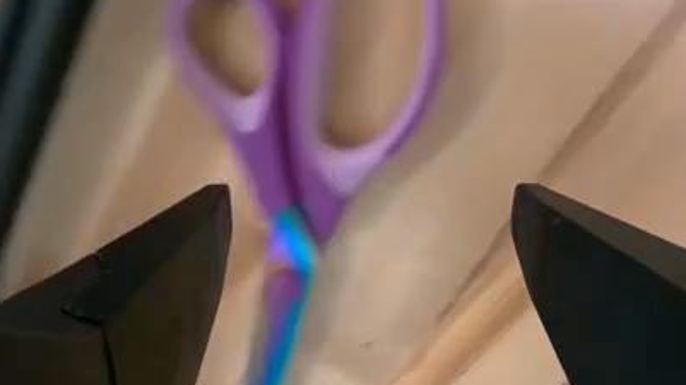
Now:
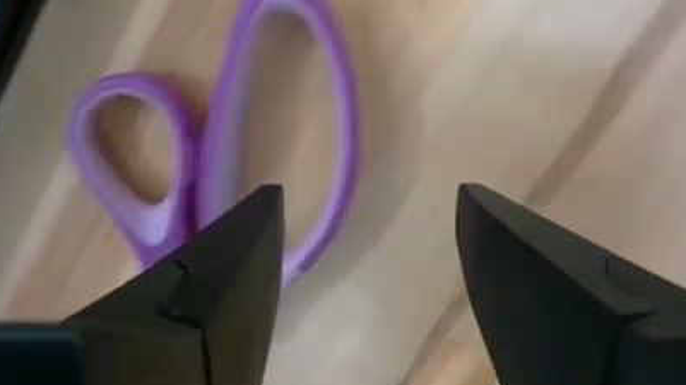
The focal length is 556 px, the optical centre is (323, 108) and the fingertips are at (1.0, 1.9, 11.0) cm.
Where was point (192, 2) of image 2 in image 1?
out of view
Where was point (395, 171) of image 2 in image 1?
[479, 61]
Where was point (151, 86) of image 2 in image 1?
out of view
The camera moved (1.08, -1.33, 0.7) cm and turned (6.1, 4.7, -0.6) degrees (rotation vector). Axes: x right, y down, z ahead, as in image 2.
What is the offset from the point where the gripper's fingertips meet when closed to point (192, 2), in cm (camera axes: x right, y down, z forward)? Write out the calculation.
Match in image 1: out of view, so can't triangulate
Depth ≈ 14.0 cm
Right of the camera = (x − centre x) × depth ÷ focal length = (192 − 323) × 14.0 ÷ 556 = -3.3 cm
Down from the camera = (y − centre y) × depth ÷ focal length = (2 − 108) × 14.0 ÷ 556 = -2.7 cm
Offset = (right, down, depth) − fingertips = (-3.3, -2.7, 14.0) − (1.0, 1.9, 11.0) = (-4.3, -4.6, 3.0) cm
Between the fingers? no
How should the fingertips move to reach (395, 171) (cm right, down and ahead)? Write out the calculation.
Match in image 1: (479, 61)
Lens distortion: small
Corrected for the turn = (479, 61) rotated by (-6.1, -4.7, 0.6) degrees = (431, 122)
Parallax in y = 122 − 171 = -49 px
Pixels from centre = 122 − 108 = 14 px
Depth = (focal length × move down − pixels from centre × move ahead) ÷ parallax = (556 × (-1.33) − 14 × 0.7) ÷ (-49) = (-739.48 − 9.8) ÷ (-49) = -749.28 ÷ (-49) = 15.3 cm
Right of the camera = (x − centre x) × depth ÷ focal length = (395 − 323) × 15.3 ÷ 556 = 2.0 cm
Down from the camera = (y − centre y) × depth ÷ focal length = (171 − 108) × 15.3 ÷ 556 = 1.7 cm
Offset = (right, down, depth) − fingertips = (2.0, 1.7, 15.3) − (1.0, 1.9, 11.0) = (1.0, -0.2, 4.3) cm
Between the fingers? no
